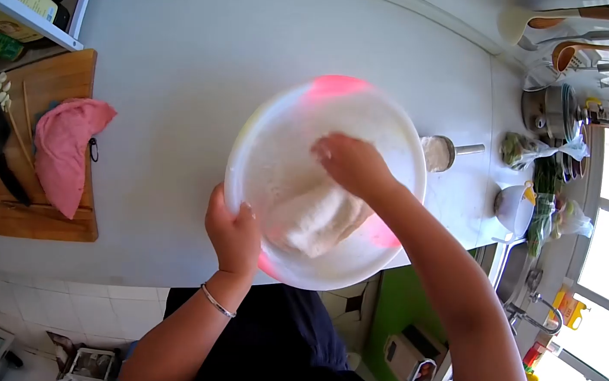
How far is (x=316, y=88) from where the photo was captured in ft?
1.181

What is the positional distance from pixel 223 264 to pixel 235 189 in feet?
0.305

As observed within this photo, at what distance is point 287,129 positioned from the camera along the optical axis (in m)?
0.421

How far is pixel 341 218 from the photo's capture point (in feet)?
1.412

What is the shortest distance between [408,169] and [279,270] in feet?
0.854

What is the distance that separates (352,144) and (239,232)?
0.181m

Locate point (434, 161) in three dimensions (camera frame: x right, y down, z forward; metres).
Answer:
(0.272, -0.062, 0.506)

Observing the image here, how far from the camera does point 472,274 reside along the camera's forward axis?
23.1 centimetres

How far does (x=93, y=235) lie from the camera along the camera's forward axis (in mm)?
333

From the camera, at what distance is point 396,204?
303mm

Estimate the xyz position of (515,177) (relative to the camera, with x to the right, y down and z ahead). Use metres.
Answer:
(0.785, -0.053, 0.754)

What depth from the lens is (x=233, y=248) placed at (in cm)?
29.5

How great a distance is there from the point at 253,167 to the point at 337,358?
35.5 centimetres

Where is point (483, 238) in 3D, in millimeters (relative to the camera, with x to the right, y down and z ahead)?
(548, 142, 665)

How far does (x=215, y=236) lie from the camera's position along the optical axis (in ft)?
0.984

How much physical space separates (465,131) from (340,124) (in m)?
0.401

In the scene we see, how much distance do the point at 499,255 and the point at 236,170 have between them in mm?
917

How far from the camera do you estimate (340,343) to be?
1.431 feet
